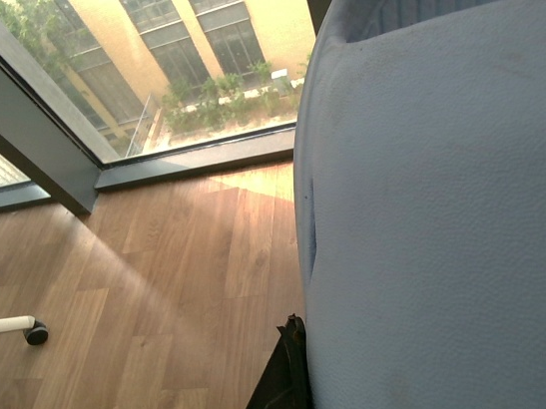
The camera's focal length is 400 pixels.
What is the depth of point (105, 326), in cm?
87.9
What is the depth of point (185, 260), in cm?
92.2
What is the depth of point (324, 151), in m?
0.083
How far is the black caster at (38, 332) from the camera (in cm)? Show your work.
Physical size ≈ 5.3 cm
Opposite edges: (27, 342), (46, 326)
Apparent size = √((46 − 27)² + (342 − 326)²) = 25 px
Distance from the camera = focal length × physical size ÷ apparent size = 400 × 5.3 ÷ 25 = 84.8 cm
